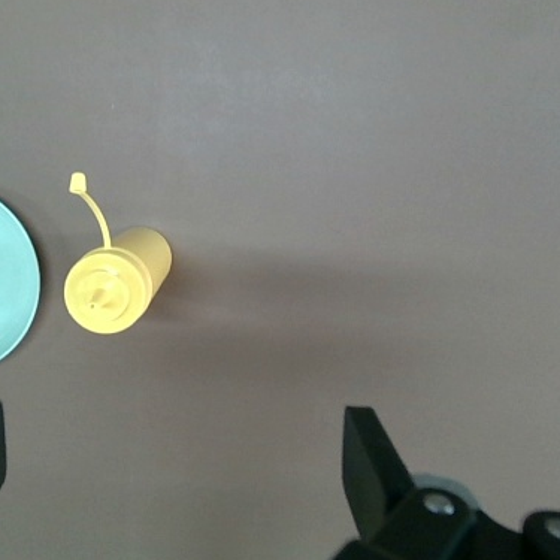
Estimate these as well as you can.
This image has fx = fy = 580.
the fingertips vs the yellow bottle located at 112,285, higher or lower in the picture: Lower.
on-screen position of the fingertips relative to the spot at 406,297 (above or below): Below.
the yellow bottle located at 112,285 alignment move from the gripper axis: Left: 2.5 in, then down: 1.0 in.
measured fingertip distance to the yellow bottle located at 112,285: 10.3 in.
